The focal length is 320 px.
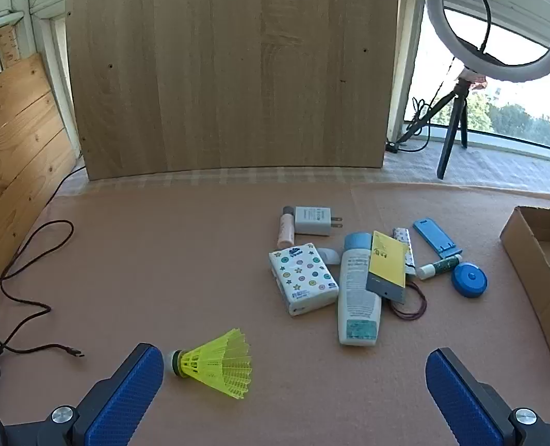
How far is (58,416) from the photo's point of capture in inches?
2.31

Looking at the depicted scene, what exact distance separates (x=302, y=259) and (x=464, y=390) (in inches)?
10.85

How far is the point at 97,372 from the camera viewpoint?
271 mm

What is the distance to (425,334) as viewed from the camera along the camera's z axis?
299mm

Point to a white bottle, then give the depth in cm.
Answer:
(358, 299), 30.9 cm

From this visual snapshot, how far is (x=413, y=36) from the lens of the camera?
463 millimetres

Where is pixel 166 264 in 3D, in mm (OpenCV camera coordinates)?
(-136, 50, 381)

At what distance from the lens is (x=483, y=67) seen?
1.360 ft

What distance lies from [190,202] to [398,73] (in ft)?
1.456

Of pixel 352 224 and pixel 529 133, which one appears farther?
pixel 529 133

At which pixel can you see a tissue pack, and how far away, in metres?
(304, 278), 0.326 metres

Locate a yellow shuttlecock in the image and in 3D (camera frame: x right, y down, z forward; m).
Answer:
(219, 363), at (-0.045, 0.111, 0.232)

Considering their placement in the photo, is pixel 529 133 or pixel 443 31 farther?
pixel 529 133

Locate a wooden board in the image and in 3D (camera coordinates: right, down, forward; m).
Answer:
(232,57), at (-0.068, -0.257, 0.442)

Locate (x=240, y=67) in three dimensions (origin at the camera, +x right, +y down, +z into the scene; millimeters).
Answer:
(-57, -243, 452)

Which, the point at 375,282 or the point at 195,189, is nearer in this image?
the point at 375,282

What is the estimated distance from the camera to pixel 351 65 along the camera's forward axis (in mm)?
448

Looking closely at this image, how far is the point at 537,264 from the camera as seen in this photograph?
303 millimetres

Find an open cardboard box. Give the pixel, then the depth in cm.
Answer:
(536, 304), 29.7 cm

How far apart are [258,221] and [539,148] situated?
82.0 centimetres

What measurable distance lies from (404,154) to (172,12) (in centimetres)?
49.6

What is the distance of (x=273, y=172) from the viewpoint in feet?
1.732

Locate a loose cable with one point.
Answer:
(4,277)
